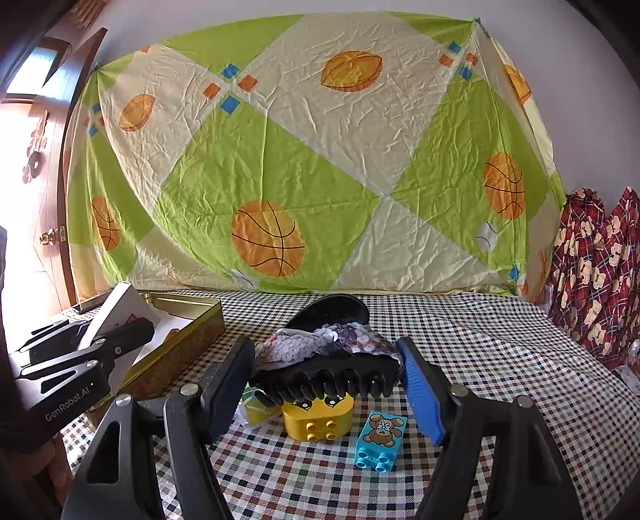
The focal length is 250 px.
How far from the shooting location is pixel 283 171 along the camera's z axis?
1.481 feet

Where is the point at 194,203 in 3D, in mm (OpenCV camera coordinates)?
(-283, -158, 472)

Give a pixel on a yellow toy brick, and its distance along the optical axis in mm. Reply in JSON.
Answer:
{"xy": [317, 417], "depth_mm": 173}

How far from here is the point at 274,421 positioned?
7.87 inches

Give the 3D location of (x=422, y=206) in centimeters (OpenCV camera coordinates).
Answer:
(20.2, -14.0, 45.7)

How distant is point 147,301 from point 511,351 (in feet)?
2.108

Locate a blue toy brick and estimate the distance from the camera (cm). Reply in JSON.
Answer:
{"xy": [379, 440], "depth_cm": 14.7}

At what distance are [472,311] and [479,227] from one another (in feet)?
0.627

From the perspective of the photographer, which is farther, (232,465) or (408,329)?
(408,329)

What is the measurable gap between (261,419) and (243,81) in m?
0.610

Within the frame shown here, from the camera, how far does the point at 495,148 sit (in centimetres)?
40.8

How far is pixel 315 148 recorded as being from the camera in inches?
17.27

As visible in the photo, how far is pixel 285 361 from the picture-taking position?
4.10 inches

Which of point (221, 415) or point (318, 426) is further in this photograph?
point (318, 426)

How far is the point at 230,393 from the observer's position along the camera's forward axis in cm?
8.1

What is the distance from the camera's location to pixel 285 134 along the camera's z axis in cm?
43.2

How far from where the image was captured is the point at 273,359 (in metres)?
0.106

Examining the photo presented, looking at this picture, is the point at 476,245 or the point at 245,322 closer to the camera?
the point at 245,322

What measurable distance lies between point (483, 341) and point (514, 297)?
0.225 meters
